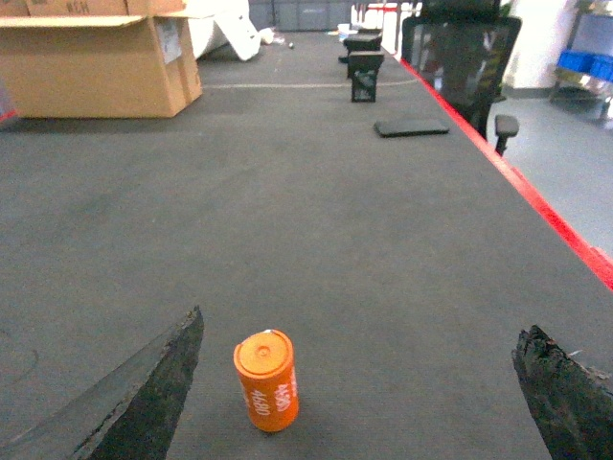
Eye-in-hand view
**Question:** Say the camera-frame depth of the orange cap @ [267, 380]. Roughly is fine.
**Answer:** The orange cap @ [267, 380] has a depth from the camera of 28 centimetres.

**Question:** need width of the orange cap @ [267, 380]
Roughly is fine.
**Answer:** Width-wise, the orange cap @ [267, 380] comes in at 4 centimetres.

